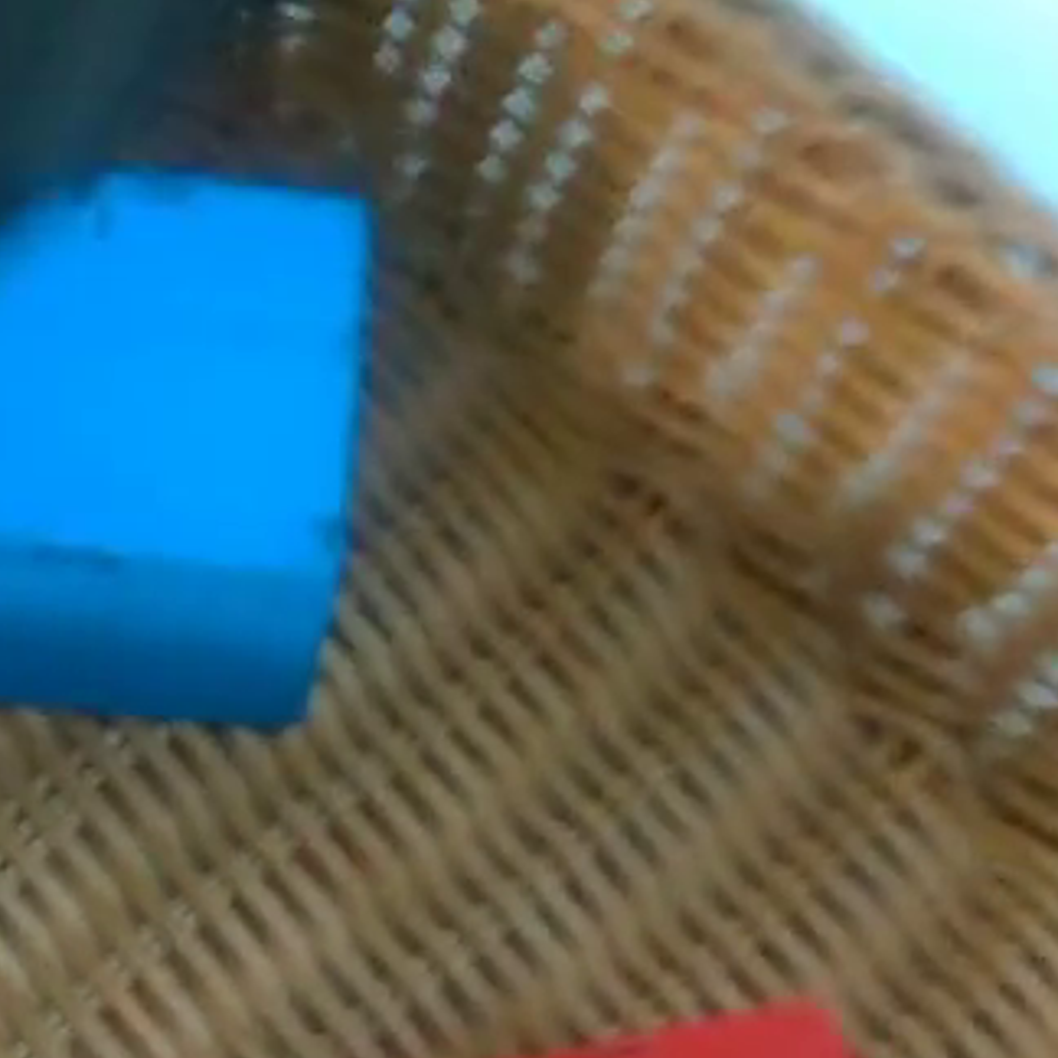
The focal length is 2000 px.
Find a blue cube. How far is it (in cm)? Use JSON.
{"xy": [125, 491], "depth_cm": 22.3}
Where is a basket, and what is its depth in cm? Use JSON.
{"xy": [831, 599], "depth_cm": 27.3}
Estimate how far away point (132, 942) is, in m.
0.259
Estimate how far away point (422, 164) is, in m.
0.290
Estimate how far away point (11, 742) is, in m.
0.268
